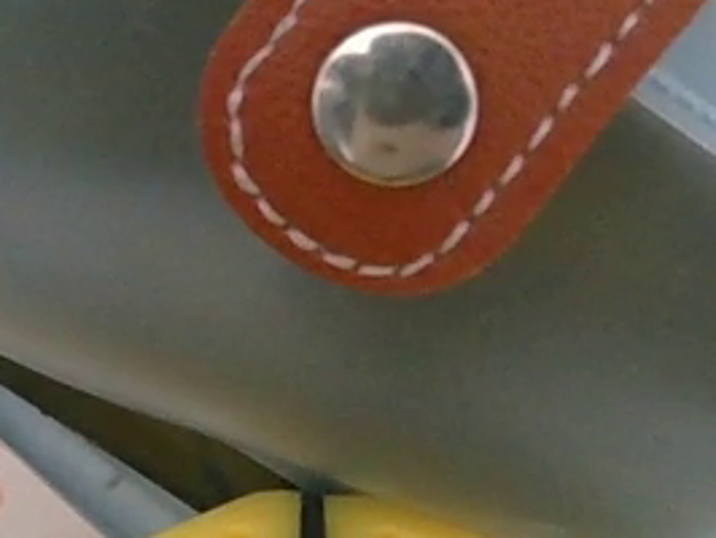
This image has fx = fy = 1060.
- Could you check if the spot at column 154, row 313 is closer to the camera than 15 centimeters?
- Yep
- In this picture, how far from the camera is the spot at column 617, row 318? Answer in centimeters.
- Somewhere near 7.7 centimeters.
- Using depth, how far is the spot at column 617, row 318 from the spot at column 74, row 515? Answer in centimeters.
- 5.1 centimeters or so.
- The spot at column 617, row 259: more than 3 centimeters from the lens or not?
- Yep
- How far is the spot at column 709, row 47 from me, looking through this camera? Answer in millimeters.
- Approximately 69 millimeters.
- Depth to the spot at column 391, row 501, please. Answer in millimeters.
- About 90 millimeters from the camera.
